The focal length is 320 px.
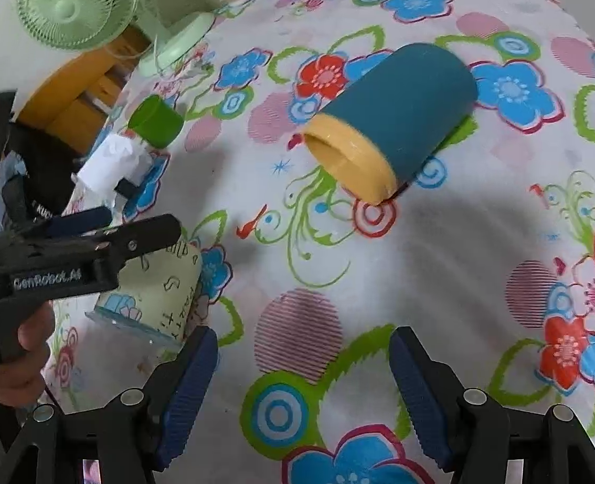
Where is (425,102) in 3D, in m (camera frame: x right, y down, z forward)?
(0.071, -0.078, 0.158)

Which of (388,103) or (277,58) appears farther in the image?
(277,58)

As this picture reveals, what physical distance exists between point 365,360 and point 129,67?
2.483 feet

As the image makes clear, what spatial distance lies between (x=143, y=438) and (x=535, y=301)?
0.593ft

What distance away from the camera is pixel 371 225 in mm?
194

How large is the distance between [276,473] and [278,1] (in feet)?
1.846

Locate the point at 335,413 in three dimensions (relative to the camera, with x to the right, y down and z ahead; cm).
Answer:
(2.1, 9.4, 15.9)

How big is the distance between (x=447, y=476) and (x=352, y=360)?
0.086 metres

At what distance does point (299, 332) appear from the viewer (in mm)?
188

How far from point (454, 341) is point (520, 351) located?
3.7cm

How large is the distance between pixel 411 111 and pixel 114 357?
305 millimetres

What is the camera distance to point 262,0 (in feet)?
1.402

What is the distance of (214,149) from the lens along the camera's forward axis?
292 mm

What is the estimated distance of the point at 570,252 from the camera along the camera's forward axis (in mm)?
133

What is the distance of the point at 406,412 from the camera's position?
5.67 inches

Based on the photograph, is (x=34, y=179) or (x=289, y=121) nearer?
(x=289, y=121)

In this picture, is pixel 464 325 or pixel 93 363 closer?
pixel 464 325

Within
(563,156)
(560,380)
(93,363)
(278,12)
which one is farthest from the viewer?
(278,12)

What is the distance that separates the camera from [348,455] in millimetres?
146

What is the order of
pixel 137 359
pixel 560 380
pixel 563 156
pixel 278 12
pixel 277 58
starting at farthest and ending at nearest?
pixel 278 12 > pixel 277 58 > pixel 137 359 > pixel 563 156 > pixel 560 380

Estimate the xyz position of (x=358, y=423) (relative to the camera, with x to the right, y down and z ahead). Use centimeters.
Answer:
(3.2, 9.7, 15.2)

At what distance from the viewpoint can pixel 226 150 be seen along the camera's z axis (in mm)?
284

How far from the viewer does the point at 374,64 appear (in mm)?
250
